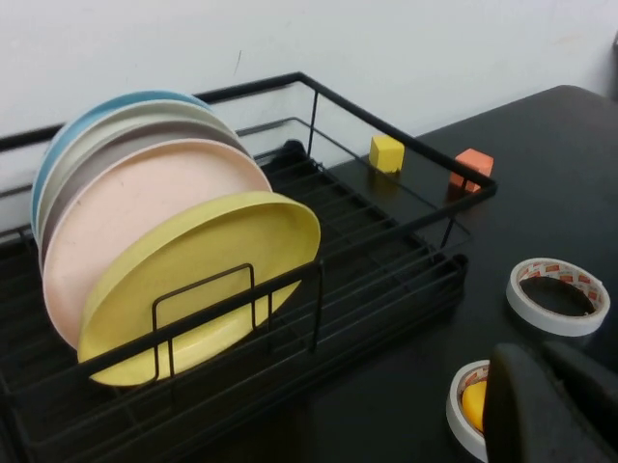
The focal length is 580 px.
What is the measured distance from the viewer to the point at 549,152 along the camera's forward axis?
0.878 m

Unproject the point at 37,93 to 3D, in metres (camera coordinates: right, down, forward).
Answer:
(-0.250, -0.137, 0.549)

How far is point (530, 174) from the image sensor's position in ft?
2.704

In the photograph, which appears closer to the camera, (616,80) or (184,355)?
(184,355)

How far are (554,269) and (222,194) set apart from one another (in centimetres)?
36.0

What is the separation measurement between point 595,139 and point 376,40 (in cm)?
39.5

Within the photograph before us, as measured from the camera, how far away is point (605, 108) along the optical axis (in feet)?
3.342

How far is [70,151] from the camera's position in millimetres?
444

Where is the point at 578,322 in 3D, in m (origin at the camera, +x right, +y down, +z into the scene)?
(0.254, 0.077, 0.546)

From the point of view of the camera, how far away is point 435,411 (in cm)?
49.2

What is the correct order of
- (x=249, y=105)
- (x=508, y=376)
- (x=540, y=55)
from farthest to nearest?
(x=540, y=55), (x=249, y=105), (x=508, y=376)

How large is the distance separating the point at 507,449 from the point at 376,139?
73.8 cm

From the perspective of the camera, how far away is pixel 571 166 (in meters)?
0.843

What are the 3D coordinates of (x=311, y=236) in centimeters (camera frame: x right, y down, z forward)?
(0.5, -0.2, 49.6)

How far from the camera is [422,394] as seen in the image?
1.664ft

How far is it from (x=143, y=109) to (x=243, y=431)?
266 millimetres

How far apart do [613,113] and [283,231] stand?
2.534 ft

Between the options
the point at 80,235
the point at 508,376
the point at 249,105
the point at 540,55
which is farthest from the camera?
the point at 540,55

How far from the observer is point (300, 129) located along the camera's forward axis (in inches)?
31.25

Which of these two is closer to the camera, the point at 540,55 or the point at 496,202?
the point at 496,202

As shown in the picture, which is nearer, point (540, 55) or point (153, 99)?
point (153, 99)

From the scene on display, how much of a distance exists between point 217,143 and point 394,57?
465 mm

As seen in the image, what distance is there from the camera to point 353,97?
822mm
